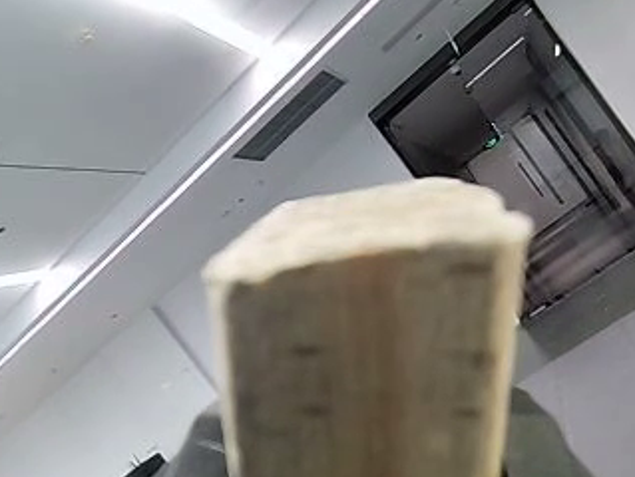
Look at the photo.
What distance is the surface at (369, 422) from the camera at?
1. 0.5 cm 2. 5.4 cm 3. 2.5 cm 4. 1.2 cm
2
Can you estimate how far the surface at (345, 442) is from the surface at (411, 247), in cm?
1.9 cm
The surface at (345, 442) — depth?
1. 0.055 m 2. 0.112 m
1
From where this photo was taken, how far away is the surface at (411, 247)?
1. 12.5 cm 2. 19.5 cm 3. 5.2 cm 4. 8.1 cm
3
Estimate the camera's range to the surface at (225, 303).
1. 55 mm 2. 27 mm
1
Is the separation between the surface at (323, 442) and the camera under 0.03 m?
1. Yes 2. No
2
